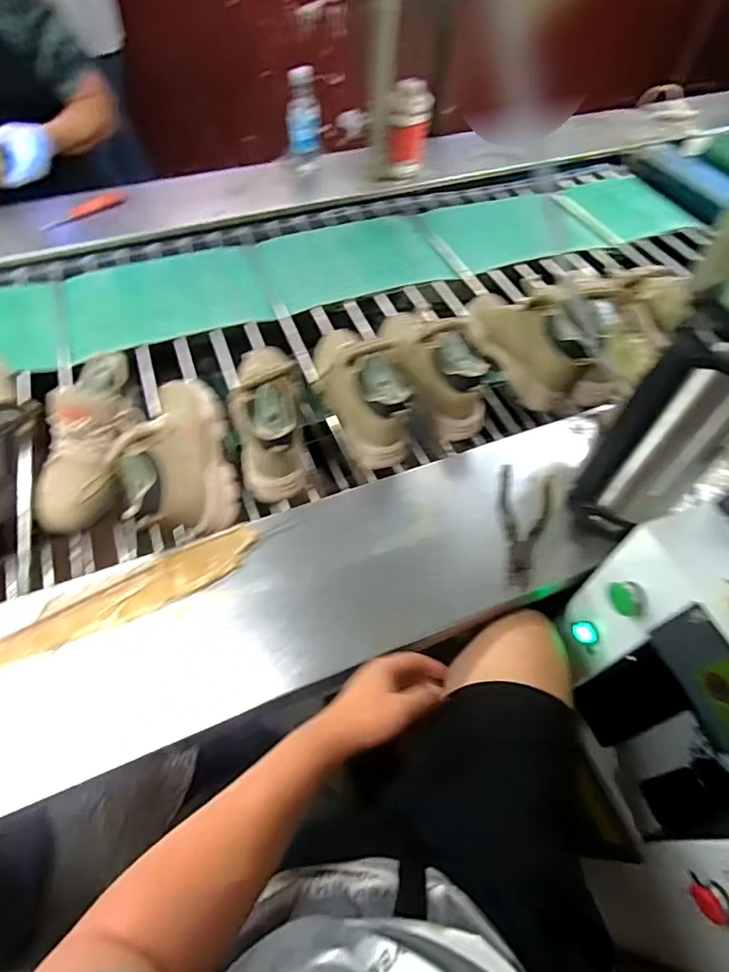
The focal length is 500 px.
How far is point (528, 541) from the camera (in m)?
0.693
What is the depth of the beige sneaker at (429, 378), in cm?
85.1
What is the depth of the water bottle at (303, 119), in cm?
127.4
